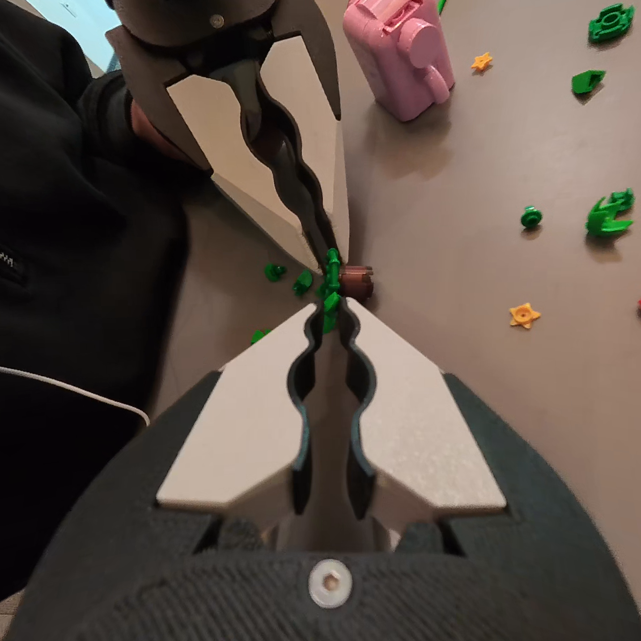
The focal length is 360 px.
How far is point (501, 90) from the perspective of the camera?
0.182 meters

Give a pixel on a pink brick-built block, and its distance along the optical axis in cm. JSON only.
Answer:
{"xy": [398, 44], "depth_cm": 17.2}

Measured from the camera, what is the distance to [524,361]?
0.128 meters

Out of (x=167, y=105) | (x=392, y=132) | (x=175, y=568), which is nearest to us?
(x=175, y=568)

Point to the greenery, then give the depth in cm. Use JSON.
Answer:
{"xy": [330, 282], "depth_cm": 16.1}

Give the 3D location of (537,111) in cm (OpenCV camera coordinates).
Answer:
(10.0, -9.6, 16.6)

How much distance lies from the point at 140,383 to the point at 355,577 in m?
0.223

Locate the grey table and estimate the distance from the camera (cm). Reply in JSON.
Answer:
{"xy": [553, 370], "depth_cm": 12.2}

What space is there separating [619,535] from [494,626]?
0.283 feet

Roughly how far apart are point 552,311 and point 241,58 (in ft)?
0.586

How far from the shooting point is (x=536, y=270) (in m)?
0.139

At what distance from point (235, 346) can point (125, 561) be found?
163 millimetres

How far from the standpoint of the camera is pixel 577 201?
140mm

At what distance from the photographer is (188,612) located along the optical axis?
0.046 meters

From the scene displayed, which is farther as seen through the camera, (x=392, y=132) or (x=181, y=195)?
(x=181, y=195)

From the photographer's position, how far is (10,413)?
18.6cm

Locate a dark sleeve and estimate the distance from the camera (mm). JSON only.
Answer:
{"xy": [19, 137], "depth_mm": 243}

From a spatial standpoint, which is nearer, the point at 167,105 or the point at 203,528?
the point at 203,528

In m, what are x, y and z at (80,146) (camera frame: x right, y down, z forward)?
(-0.185, -0.134, 0.291)

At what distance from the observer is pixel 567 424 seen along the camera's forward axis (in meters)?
0.114

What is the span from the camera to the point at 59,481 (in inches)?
8.02
